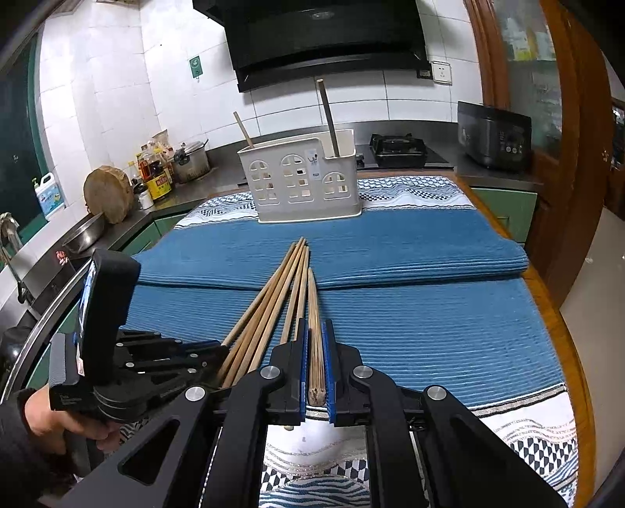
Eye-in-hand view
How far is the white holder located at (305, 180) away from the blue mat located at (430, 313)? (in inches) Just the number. 10.7
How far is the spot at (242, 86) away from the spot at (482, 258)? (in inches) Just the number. 47.7
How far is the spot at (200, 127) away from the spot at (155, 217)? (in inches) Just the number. 24.3
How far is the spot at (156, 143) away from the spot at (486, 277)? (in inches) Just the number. 62.1
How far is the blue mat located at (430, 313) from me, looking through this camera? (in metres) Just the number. 0.227
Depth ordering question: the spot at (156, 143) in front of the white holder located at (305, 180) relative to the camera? no
